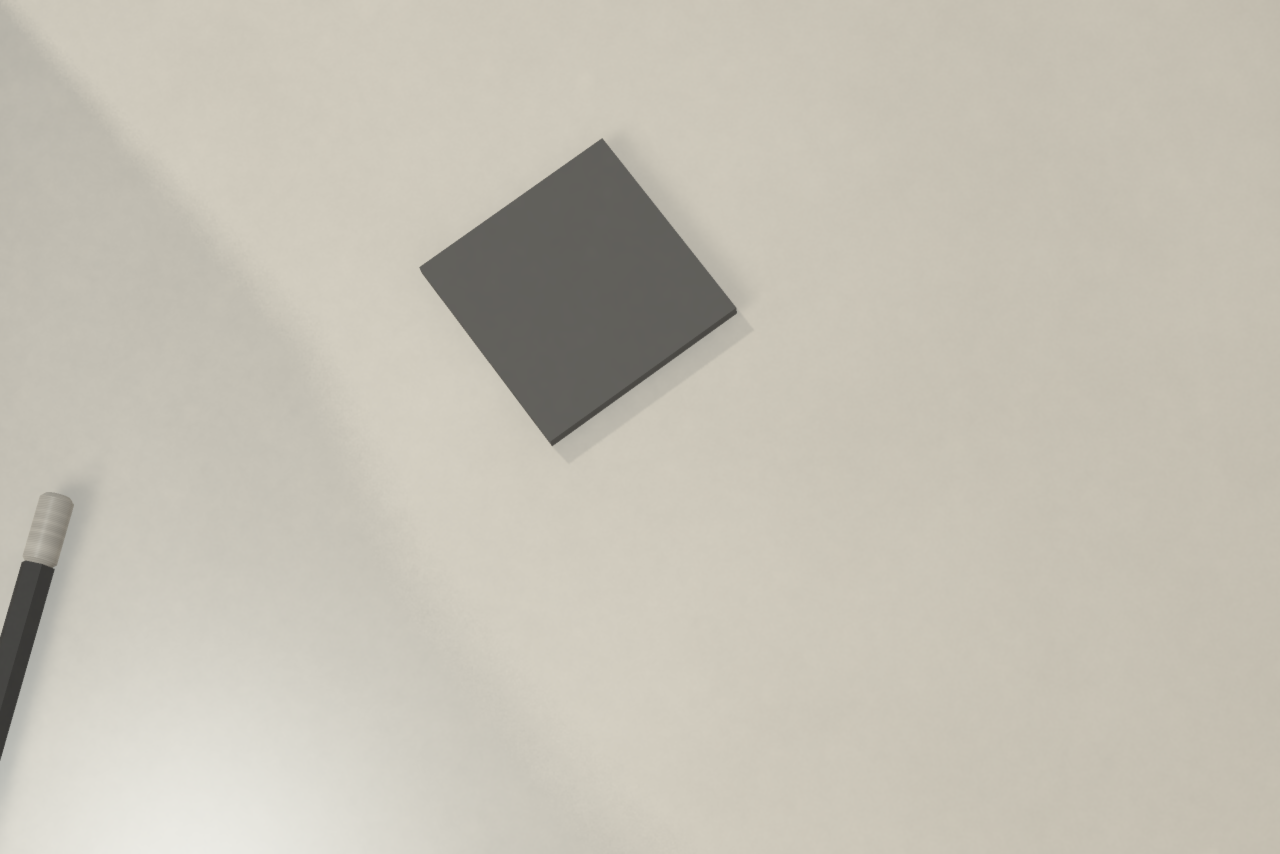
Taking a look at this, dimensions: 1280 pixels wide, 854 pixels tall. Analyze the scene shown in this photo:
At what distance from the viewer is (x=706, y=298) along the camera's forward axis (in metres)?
0.528

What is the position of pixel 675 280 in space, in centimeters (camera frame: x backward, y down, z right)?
(-52.9, -3.0, 0.7)

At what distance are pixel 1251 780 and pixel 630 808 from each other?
4.71 inches

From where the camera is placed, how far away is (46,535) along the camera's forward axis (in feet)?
1.709

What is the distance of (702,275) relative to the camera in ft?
1.736

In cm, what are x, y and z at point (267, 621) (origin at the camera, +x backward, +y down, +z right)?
(-52.0, 3.9, -7.5)

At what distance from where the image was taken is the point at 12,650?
515mm

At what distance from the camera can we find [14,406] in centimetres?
53.6

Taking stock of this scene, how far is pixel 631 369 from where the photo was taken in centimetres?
52.5

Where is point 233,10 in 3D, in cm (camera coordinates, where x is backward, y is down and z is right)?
(-55.7, -9.0, -8.7)

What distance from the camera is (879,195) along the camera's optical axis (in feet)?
1.756

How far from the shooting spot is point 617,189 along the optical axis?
21.08 inches

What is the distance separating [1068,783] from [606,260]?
14.0cm

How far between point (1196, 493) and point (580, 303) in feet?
0.424

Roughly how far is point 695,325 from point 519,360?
0.036 m

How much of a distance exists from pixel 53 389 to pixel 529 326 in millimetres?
100

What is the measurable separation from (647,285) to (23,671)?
0.147 metres

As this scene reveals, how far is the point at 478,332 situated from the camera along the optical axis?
0.529 m
